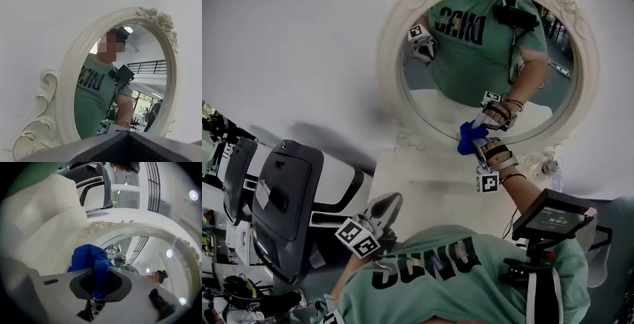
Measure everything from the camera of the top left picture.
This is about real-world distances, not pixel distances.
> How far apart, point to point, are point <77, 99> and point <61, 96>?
1.9 in or so.
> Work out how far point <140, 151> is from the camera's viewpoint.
Looks like 3.2 in.
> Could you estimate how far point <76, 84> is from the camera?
Roughly 12.4 in from the viewpoint.
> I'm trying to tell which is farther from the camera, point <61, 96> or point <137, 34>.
Point <137, 34>.
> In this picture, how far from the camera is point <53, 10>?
Depth: 11.3 in.
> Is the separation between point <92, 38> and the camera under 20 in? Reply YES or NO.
YES
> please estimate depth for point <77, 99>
About 13.2 in from the camera.
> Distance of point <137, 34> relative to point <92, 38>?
The distance is about 8.6 in.
